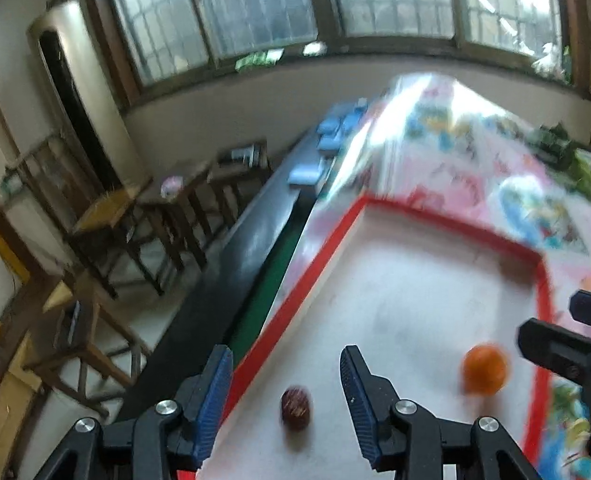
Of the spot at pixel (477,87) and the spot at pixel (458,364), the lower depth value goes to the spot at pixel (458,364).
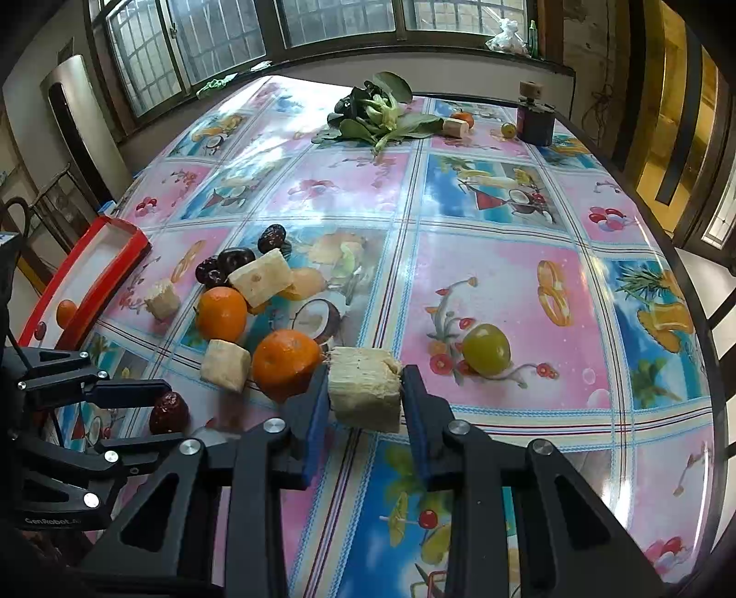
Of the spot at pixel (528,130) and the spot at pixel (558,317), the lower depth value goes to the spot at pixel (558,317).
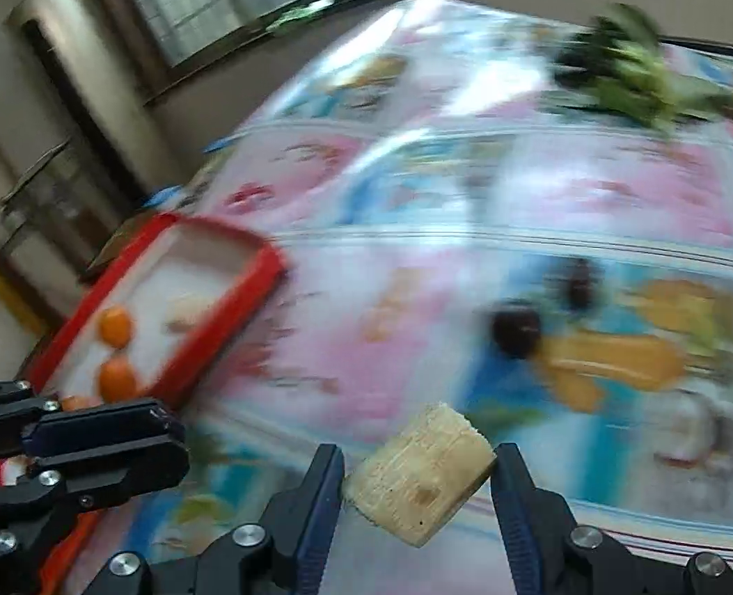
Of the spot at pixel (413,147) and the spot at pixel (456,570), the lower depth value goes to the spot at pixel (456,570).
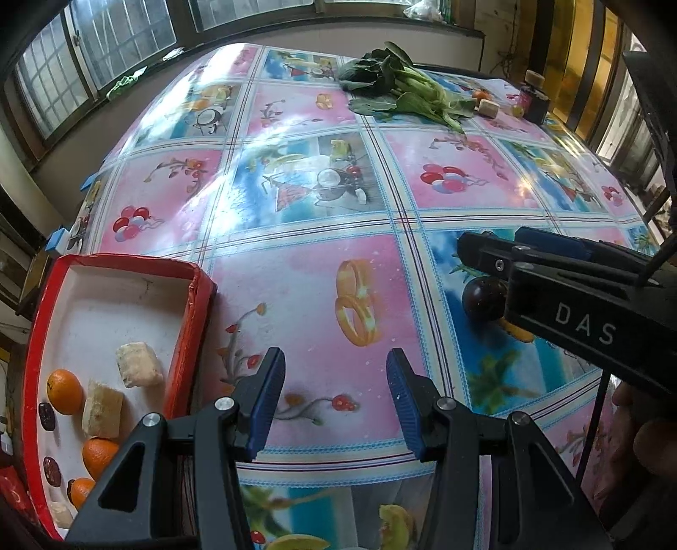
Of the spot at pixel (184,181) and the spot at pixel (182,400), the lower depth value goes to the spot at pixel (182,400).
